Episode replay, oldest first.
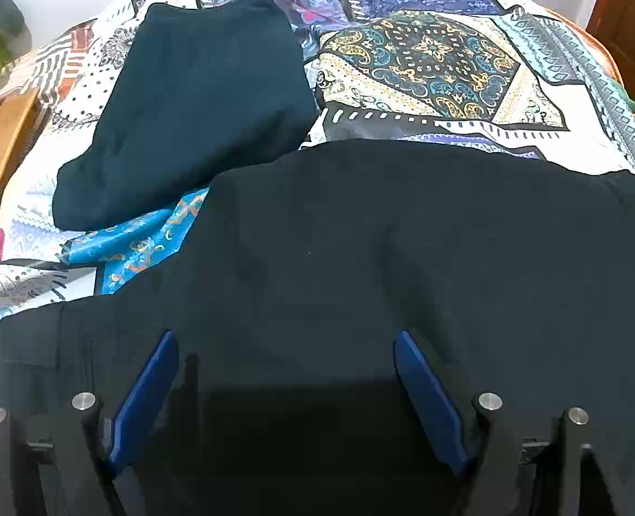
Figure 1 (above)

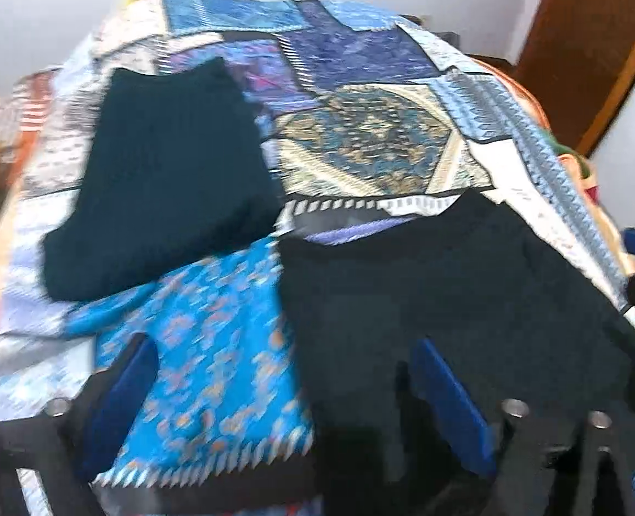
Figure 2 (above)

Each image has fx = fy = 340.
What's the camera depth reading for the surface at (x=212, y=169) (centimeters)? 29.8 cm
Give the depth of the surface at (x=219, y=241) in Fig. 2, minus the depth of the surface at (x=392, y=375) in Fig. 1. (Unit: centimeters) 16.4 cm
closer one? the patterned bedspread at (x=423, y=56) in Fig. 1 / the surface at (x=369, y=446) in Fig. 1 the surface at (x=369, y=446) in Fig. 1
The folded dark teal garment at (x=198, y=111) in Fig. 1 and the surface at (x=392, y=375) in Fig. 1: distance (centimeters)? 24.8 cm
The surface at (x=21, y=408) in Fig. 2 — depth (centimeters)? 18.1 cm
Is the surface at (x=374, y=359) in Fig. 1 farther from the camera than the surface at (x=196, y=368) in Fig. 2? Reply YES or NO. NO
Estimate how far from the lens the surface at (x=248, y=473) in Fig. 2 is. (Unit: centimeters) 16.6 cm
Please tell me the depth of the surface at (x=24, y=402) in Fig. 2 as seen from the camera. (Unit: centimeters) 18.6 cm
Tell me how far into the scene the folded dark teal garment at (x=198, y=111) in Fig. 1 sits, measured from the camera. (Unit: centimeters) 25.1 cm
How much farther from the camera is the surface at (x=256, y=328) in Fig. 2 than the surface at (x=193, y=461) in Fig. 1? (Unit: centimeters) 10.7 cm
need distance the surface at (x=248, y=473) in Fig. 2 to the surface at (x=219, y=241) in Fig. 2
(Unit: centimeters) 18.5 cm
